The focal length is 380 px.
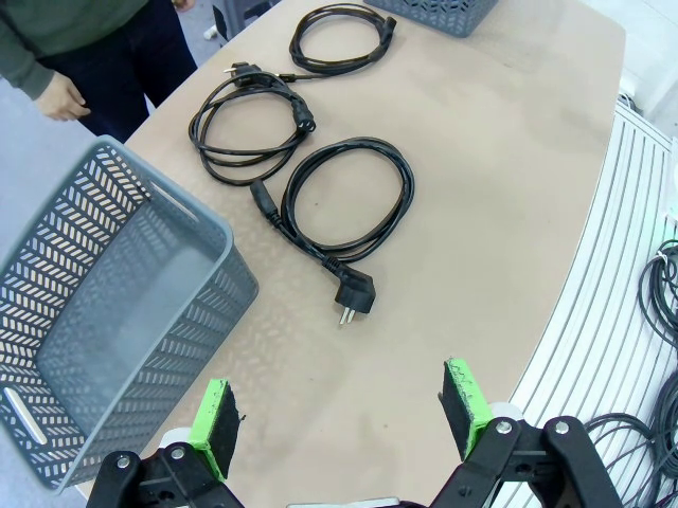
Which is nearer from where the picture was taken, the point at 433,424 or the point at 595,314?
the point at 433,424

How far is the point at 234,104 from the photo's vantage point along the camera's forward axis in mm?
487

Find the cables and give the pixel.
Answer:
(355, 293)

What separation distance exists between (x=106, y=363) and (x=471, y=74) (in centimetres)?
61.0

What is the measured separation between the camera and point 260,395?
363 millimetres

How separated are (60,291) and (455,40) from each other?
65.9 centimetres

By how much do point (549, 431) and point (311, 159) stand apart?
392 mm

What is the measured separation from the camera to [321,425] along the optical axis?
1.152 ft

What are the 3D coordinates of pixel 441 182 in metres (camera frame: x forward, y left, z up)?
(0.430, -0.119, 0.089)

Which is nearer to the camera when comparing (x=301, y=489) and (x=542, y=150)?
(x=301, y=489)

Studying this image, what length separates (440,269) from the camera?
397 millimetres

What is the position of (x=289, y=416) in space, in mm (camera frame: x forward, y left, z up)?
(355, 48, -155)

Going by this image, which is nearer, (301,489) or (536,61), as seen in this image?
(301,489)

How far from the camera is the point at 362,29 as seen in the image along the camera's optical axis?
0.53 m

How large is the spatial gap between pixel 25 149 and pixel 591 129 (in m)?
2.38

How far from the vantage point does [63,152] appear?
149.0 cm

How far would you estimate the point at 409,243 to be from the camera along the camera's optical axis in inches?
16.05

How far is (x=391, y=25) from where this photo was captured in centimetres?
49.5
